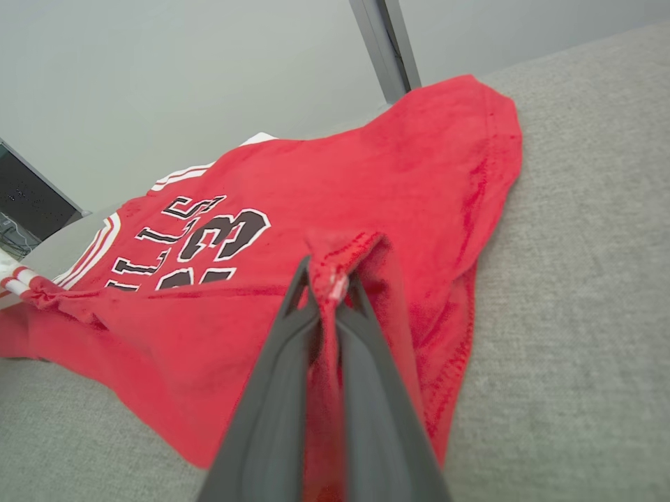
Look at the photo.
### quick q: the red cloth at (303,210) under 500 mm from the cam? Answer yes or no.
yes

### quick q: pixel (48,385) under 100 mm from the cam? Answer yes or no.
no

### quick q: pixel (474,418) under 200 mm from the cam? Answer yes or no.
yes

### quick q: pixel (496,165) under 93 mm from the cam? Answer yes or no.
no

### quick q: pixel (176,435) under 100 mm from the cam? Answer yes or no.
no

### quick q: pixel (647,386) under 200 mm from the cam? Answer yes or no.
yes

